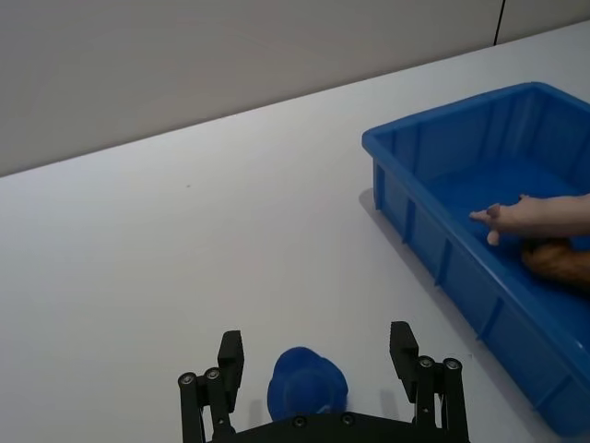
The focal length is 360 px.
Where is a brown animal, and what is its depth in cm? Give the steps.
Pixel: (559, 261)
Opposite edges: (552, 280), (566, 239)
Apparent size = √((566 - 552)² + (280 - 239)²) = 43 px
Actual size ≈ 2.9 cm
Depth = focal length · actual size / apparent size = 360 · 2.9 / 43 = 24.3 cm
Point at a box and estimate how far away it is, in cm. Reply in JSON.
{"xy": [433, 212], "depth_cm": 22.1}
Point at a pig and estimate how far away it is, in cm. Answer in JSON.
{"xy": [540, 216], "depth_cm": 23.2}
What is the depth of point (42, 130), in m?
0.41
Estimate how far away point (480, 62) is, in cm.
51.6
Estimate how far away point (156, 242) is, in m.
0.30
